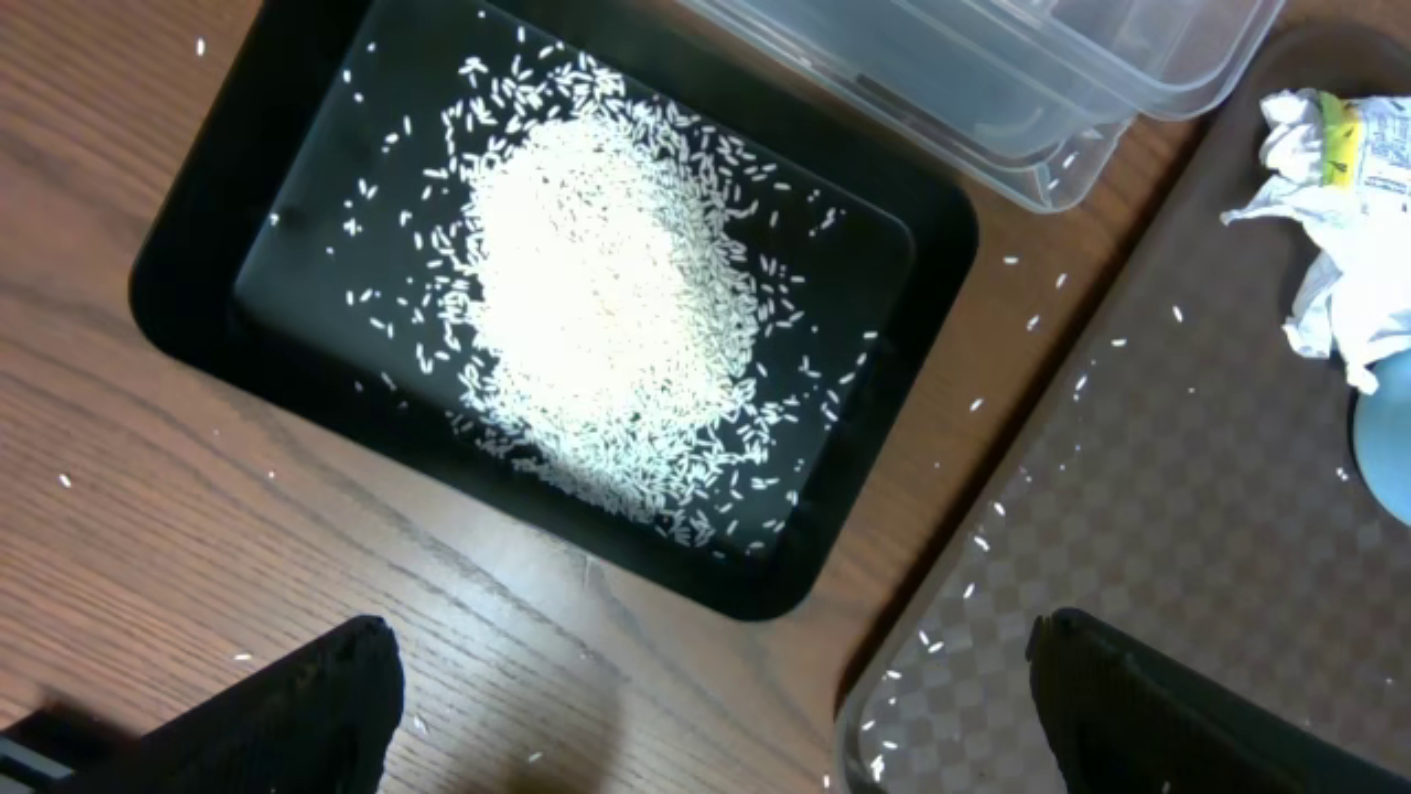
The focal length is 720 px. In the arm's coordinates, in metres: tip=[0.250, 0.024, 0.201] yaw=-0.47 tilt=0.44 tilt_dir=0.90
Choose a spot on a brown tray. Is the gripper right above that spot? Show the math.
Brown tray: at (1178, 514)
Spot straight below the gripper: (661, 467)
Error right in the image ≈ 0.233 m
Error up in the image ≈ -0.022 m
Image right, in the arm's axes = (cos(yaw), sin(yaw)) = (cos(-0.47), sin(-0.47)) = (0.892, -0.453)
Image up, in the arm's axes = (-sin(yaw), cos(yaw)) = (0.453, 0.892)
Move = error right × image right + error up × image up = 0.233 × (0.892, -0.453) + (-0.022) × (0.453, 0.892) = (0.198, -0.125) m
New position = tip + move = (0.250, 0.024) + (0.198, -0.125) = (0.448, -0.101) m
Distance to move = √(0.198² + (-0.125)²) = 0.234 m
Lined up (within 0.02 m)? 0.234 ≥ 0.02, so no
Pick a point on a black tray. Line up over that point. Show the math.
Black tray: at (237, 287)
Spot straight below the gripper: (661, 467)
Error right in the image ≈ -0.171 m
Error up in the image ≈ 0.072 m
Image right, in the arm's axes = (cos(yaw), sin(yaw)) = (cos(-0.47), sin(-0.47)) = (0.892, -0.453)
Image up, in the arm's axes = (-sin(yaw), cos(yaw)) = (0.453, 0.892)
Move = error right × image right + error up × image up = -0.171 × (0.892, -0.453) + 0.072 × (0.453, 0.892) = (-0.120, 0.142) m
New position = tip + move = (0.250, 0.024) + (-0.120, 0.142) = (0.130, 0.166) m
Distance to move = √((-0.120)² + 0.142²) = 0.186 m
Lined up to begin with (within 0.02 m)? 0.186 ≥ 0.02, so no
